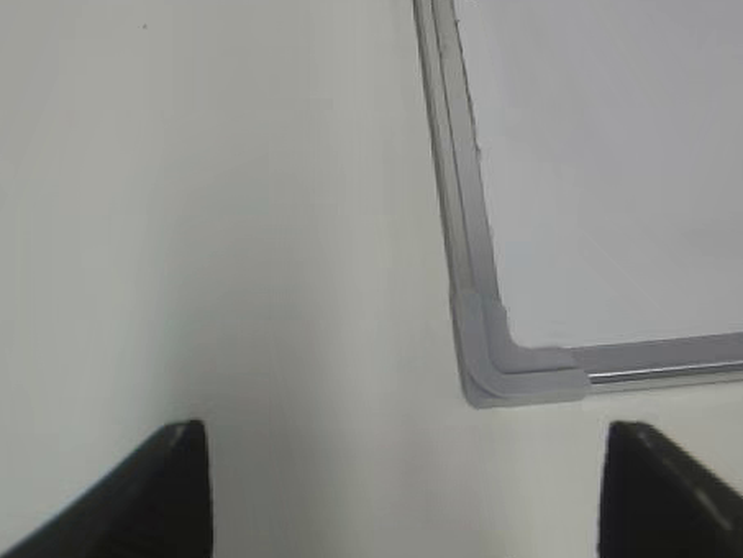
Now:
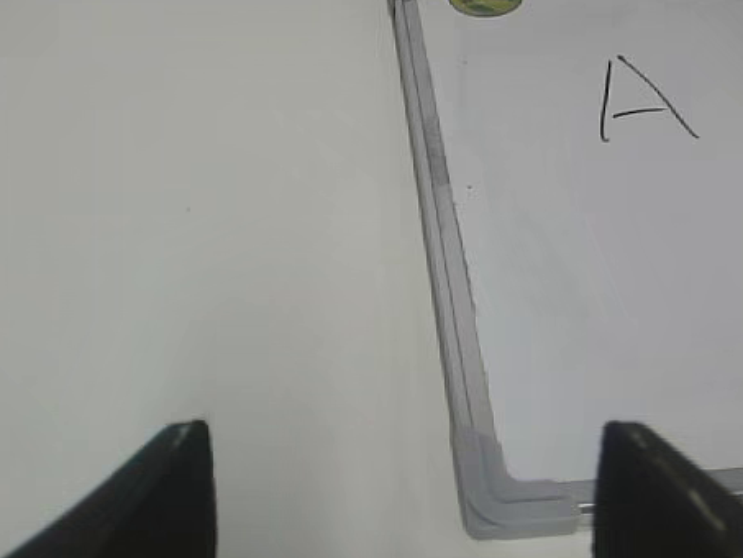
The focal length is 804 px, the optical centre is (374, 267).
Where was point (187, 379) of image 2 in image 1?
[162, 239]
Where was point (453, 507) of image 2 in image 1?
[453, 376]
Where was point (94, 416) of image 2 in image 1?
[63, 281]
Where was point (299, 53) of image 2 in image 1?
out of view
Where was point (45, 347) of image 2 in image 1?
[1, 203]
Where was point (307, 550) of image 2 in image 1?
[300, 423]
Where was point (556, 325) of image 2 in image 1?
[571, 170]
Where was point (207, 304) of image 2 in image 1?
[177, 151]
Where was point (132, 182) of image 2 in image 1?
[80, 0]
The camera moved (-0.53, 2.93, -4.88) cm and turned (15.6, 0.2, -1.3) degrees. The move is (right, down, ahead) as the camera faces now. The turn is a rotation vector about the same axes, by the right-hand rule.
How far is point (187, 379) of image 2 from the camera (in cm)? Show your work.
In image 1: (162, 239)
Lens distortion: small
Without the rotation = (162, 239) rotated by (-15.6, -0.2, 1.3) degrees = (151, 457)
Parallax in y = 457 - 379 = 78 px
Pixels from centre = 457 - 267 = 190 px
Depth = (focal length * move down - pixels from centre * move ahead) / parallax = (804 * 2.93 - 190 * (-4.88)) / 78 = (2355.72 - (-927.2)) / 78 = 3282.92 / 78 = 42.1 cm
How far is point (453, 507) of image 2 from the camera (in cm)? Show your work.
In image 1: (453, 376)
Lens distortion: small
Without the rotation = (453, 376) rotated by (-15.6, -0.2, 1.3) degrees = (451, 615)
Parallax in y = 615 - 507 = 108 px
Pixels from centre = 615 - 267 = 348 px
Depth = (focal length * move down - pixels from centre * move ahead) / parallax = (804 * 2.93 - 348 * (-4.88)) / 108 = (2355.72 - (-1698.24)) / 108 = 4053.96 / 108 = 37.5 cm
